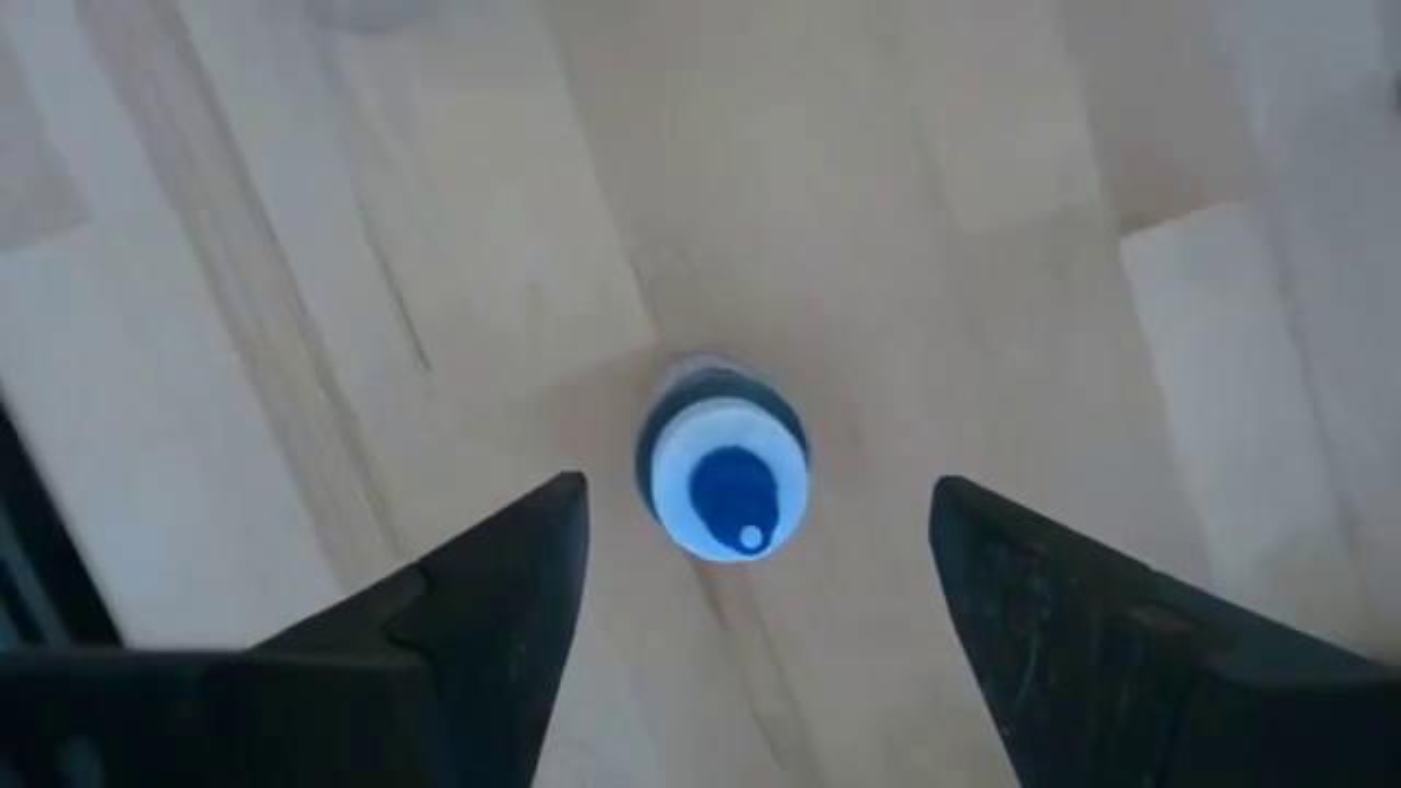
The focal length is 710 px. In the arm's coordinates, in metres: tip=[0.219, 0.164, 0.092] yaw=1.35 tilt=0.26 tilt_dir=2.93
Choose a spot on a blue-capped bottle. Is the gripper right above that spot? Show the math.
Blue-capped bottle: at (725, 487)
Going straight down, the gripper lands at: (761, 489)
Error right in the image ~ -0.006 m
Error up in the image ~ 0.001 m
Image right, in the arm's axes = (cos(yaw), sin(yaw)) = (cos(1.35), sin(1.35)) = (0.219, 0.976)
Image up, in the arm's axes = (-sin(yaw), cos(yaw)) = (-0.976, 0.219)
Move = error right * image right + error up * image up = -0.006 * (0.219, 0.976) + 0.001 * (-0.976, 0.219) = (-0.002, -0.006) m
Target = tip + move = (0.219, 0.164) + (-0.002, -0.006) = (0.217, 0.158) m
Distance to move = sqrt((-0.002)**2 + (-0.006)**2) = 0.006 m
Lined up (within 0.02 m)? 0.006 < 0.02, so yes
